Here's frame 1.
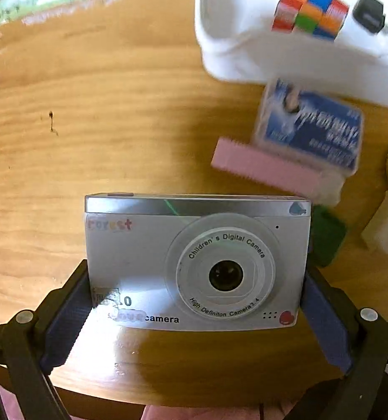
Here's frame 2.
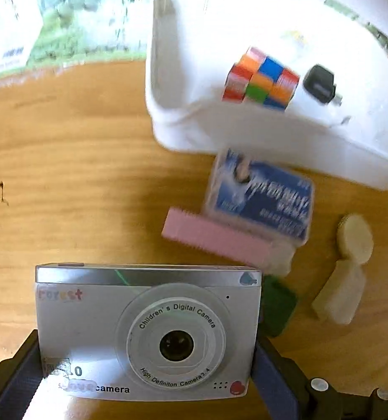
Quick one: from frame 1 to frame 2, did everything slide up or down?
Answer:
down
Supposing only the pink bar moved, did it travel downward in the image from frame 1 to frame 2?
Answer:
yes
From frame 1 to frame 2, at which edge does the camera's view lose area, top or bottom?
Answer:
bottom
